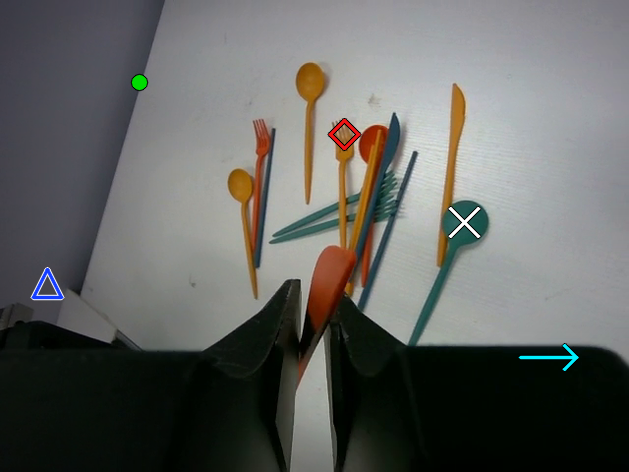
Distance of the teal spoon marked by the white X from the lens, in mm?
369 mm.
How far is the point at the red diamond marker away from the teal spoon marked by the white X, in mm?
174 mm.
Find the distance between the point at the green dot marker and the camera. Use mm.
732 mm.
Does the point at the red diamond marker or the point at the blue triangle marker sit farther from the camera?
The point at the blue triangle marker.
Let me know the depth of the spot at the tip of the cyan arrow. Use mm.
34 mm.
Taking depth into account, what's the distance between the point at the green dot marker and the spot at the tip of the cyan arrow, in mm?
837 mm.
